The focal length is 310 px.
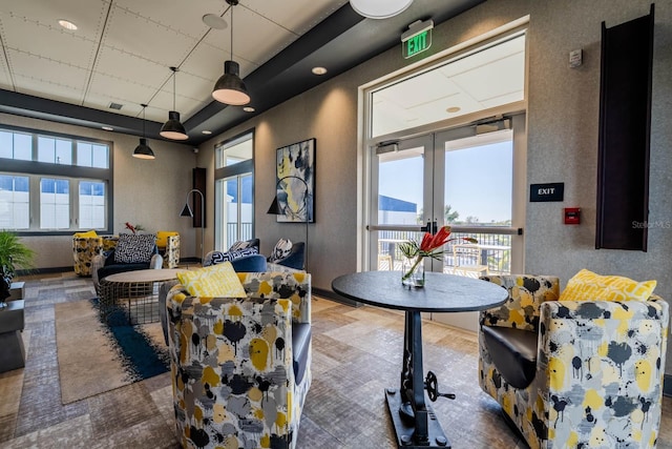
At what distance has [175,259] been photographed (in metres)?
6.73

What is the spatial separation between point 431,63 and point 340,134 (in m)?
1.46

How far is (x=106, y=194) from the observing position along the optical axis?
7355mm

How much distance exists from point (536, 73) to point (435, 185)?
1358mm

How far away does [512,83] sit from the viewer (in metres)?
3.02

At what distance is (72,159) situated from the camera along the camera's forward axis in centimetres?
691

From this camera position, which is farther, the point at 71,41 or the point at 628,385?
the point at 71,41

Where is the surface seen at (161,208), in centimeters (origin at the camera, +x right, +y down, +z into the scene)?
(-457, -41, 809)

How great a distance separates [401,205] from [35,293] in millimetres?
5629

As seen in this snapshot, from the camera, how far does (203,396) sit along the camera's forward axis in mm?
1410

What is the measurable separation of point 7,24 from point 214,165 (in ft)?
14.0

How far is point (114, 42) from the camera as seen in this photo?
13.4ft

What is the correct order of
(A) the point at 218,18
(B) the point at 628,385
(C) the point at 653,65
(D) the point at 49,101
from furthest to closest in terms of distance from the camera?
1. (D) the point at 49,101
2. (A) the point at 218,18
3. (C) the point at 653,65
4. (B) the point at 628,385

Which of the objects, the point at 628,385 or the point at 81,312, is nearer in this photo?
the point at 628,385

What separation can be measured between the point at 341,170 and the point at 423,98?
4.61 ft

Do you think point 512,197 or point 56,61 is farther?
point 56,61

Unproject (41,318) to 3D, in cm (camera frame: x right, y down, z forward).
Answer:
(-344, 109, 362)

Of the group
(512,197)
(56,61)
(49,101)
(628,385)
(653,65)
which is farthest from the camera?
(49,101)

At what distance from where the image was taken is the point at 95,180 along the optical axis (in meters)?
7.20

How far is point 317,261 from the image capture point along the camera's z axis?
482 centimetres

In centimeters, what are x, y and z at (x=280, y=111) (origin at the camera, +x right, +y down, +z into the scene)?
(-98, -199, 549)

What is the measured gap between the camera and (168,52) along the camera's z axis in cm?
428

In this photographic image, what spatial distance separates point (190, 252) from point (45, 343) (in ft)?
19.1
